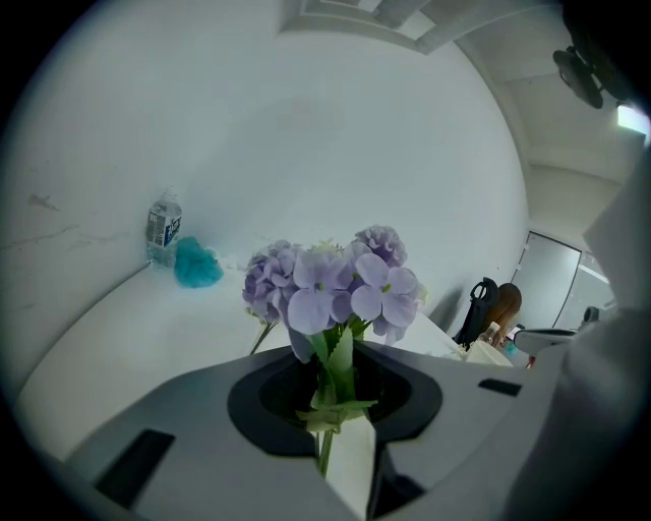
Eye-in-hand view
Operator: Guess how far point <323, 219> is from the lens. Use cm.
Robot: roughly 47.7 centimetres
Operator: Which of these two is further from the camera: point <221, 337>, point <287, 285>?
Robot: point <221, 337>
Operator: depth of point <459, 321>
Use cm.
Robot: roughly 112.4 centimetres
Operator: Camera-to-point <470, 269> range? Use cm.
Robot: roughly 86.3 centimetres
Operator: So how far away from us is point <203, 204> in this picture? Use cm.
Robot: roughly 35.7 centimetres
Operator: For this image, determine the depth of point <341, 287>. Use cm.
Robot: roughly 7.8 centimetres
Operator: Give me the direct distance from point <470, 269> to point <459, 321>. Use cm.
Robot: roughly 59.8 centimetres
